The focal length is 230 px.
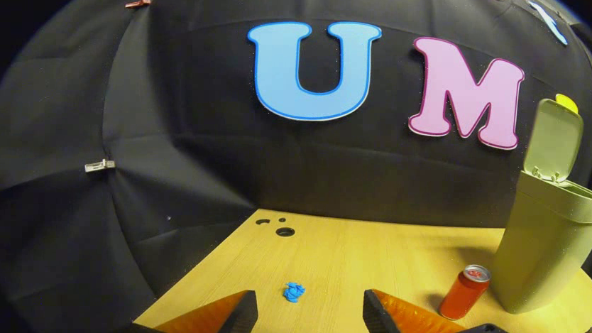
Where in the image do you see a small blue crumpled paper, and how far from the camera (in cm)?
(293, 292), 36.7 cm

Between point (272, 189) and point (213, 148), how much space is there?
0.790 ft

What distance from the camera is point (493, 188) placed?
20.21 inches

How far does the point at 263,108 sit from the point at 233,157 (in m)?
0.196

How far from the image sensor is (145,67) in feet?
1.947

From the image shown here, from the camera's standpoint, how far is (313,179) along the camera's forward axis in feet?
2.160

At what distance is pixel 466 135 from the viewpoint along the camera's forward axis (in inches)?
19.24

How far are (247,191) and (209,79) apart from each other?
429mm

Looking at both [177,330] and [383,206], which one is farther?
[383,206]

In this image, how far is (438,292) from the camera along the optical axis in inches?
13.19

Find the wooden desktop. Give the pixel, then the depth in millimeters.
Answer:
[348,250], 530 millimeters

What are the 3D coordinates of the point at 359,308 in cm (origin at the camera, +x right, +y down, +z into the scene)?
(11.5, 29.1, 32.7)

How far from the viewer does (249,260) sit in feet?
1.596

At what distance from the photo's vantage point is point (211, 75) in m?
0.609

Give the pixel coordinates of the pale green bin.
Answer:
(544, 250)

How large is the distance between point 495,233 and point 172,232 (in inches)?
45.37

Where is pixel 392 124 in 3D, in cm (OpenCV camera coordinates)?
(25.0, -13.0, 54.9)

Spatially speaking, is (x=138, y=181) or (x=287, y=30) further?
(x=138, y=181)

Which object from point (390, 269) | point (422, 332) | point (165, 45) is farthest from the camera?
point (165, 45)

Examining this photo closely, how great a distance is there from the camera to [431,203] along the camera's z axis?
0.595 meters

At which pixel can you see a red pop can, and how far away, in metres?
[464,292], 0.243 metres
